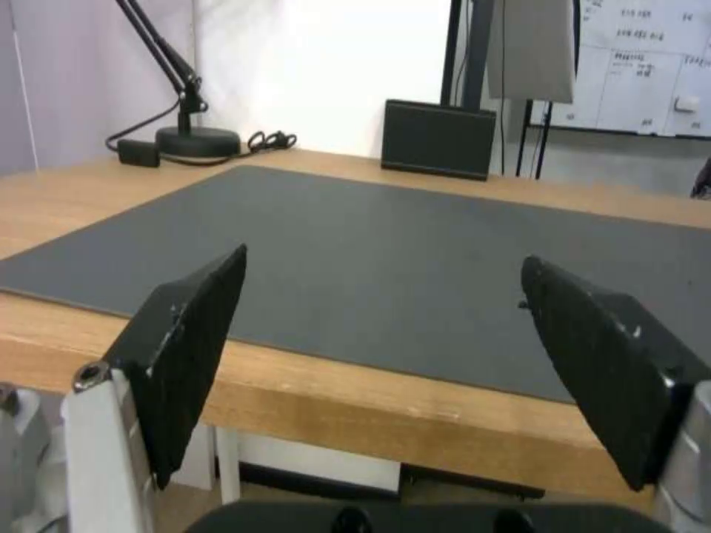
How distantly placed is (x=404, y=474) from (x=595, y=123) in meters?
2.549

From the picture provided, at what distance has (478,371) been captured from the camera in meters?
0.194

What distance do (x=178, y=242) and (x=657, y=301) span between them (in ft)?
1.285

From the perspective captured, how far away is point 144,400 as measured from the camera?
77 millimetres

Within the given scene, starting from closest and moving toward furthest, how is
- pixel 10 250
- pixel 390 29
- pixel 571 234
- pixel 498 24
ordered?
pixel 10 250, pixel 571 234, pixel 390 29, pixel 498 24

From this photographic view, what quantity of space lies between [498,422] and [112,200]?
0.404 metres

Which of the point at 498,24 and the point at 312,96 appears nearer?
the point at 312,96

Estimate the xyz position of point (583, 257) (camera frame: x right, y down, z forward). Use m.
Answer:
(0.227, -0.008, 0.355)

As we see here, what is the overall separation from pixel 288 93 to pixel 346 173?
0.886 ft

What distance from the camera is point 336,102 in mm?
791

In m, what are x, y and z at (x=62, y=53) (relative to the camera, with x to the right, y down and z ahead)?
(-0.647, -0.356, 0.787)

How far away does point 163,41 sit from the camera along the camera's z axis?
611mm

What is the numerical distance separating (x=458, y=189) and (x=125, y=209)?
1.510 ft

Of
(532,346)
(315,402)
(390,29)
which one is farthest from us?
(390,29)

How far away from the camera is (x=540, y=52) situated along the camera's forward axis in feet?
5.438

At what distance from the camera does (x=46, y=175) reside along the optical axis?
1.438 feet

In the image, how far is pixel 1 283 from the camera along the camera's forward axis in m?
0.220

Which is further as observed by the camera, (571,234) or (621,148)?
(621,148)

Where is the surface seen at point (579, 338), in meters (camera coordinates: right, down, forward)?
(0.060, 0.014, 0.095)

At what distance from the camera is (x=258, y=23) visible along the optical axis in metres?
0.770

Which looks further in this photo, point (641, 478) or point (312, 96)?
point (312, 96)

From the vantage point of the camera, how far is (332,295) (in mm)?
250

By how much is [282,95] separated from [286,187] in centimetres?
38.2
